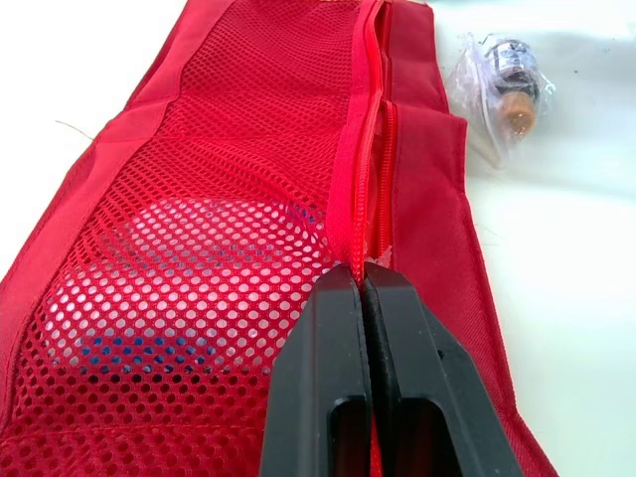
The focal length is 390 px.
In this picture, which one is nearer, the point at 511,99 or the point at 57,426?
the point at 57,426

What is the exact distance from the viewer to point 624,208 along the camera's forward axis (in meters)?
0.182

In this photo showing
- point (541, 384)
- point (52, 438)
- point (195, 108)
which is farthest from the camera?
point (195, 108)

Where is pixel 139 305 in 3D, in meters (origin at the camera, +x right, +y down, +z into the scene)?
(-0.049, 0.018, 0.106)

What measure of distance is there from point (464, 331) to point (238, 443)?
0.082 meters

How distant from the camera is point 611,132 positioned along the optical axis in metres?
0.215

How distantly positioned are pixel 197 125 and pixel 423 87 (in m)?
0.116

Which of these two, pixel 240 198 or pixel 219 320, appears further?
pixel 240 198

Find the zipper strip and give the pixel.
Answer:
(376, 149)

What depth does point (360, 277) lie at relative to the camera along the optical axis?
0.085 metres

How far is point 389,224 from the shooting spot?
139 mm

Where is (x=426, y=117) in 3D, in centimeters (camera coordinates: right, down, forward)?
(4.9, -5.6, 17.6)

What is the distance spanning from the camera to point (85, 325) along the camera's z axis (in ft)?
0.343

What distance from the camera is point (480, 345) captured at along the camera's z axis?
0.132 metres

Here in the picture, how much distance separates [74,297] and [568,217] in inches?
7.81

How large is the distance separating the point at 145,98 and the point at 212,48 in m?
0.040

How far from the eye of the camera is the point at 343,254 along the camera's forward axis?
0.334ft

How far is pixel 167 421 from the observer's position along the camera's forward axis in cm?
9.3
